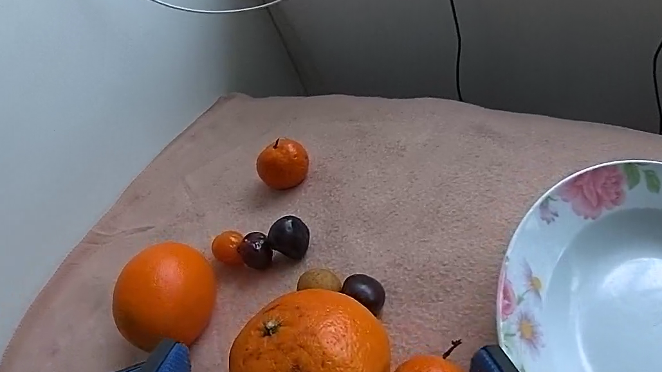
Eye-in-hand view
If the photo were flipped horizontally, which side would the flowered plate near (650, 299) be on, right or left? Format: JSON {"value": "left"}
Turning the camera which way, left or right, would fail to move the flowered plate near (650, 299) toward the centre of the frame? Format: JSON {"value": "left"}
